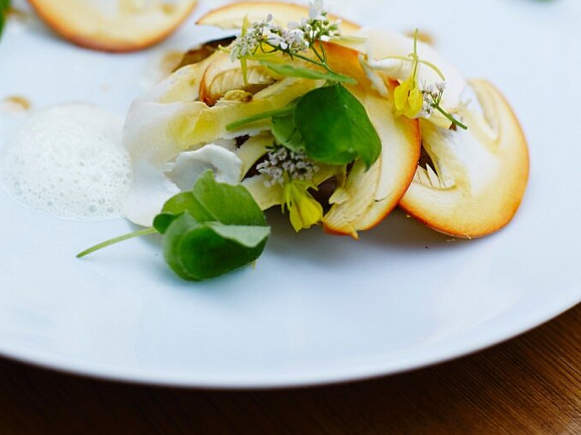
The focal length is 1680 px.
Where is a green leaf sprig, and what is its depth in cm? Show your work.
Position in the image: (207, 229)
Edges: (76, 255), (266, 222)
Size in the image = sqrt((266 - 76)**2 + (255 - 222)**2) = 193 px
Actual size ~ 5.1 cm
Distance = focal length * actual size / size in the image = 1680 * 5.1 / 193 = 44.4 cm
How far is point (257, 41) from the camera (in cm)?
45.7
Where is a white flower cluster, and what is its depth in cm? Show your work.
Position in the image: (285, 36)
Edges: (231, 48), (337, 24)
Size in the image = sqrt((337 - 231)**2 + (48 - 24)**2) = 109 px
Actual size ~ 2.9 cm
Distance = focal length * actual size / size in the image = 1680 * 2.9 / 109 = 44.7 cm
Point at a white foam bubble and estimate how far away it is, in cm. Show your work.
Position in the image: (68, 162)
Edges: (2, 153), (131, 170)
Size in the image = sqrt((131 - 2)**2 + (170 - 153)**2) = 130 px
Actual size ~ 3.7 cm
Distance = focal length * actual size / size in the image = 1680 * 3.7 / 130 = 47.8 cm
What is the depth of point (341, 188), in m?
0.459
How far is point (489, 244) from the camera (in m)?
0.468
